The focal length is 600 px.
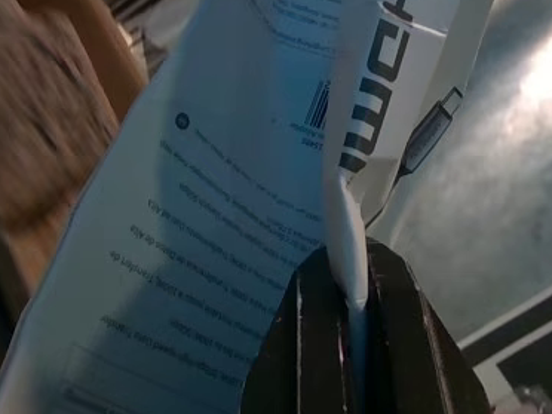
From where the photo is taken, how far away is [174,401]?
103mm

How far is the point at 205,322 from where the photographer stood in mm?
109

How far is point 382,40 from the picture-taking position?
96 millimetres

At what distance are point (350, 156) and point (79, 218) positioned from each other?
0.049 meters

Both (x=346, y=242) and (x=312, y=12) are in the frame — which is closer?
(x=346, y=242)

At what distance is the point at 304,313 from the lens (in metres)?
0.079

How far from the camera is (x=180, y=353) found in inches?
4.14

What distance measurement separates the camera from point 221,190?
4.59 inches

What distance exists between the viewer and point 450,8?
0.106 metres

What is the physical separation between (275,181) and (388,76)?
0.035 metres

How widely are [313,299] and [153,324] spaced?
3.5cm

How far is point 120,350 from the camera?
0.100 meters

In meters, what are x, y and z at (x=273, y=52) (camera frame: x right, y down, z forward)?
(0.000, -0.034, 0.130)

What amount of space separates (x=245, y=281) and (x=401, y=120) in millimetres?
42

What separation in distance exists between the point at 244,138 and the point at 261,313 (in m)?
0.035

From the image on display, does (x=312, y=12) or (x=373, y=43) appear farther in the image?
(x=312, y=12)

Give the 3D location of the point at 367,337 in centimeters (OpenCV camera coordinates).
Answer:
(1.2, 1.7, 7.9)

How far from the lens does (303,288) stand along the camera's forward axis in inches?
3.27

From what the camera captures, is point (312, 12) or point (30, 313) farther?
point (312, 12)

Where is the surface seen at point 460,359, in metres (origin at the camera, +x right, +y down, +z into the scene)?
(0.023, 0.019, 0.075)

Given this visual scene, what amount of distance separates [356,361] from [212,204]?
0.048 metres
